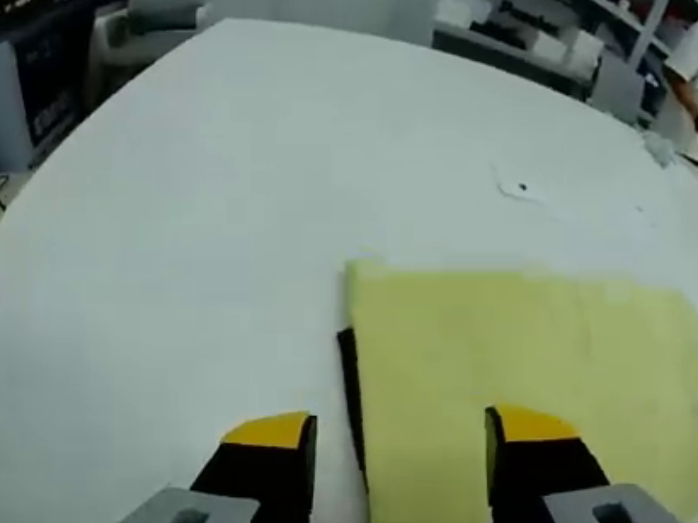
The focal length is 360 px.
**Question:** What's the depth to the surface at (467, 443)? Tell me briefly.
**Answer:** Looks like 15.6 centimetres.

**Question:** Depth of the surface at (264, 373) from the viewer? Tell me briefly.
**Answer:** 17.1 centimetres.

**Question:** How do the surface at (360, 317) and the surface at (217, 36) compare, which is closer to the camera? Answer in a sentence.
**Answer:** The surface at (360, 317) sits closer.

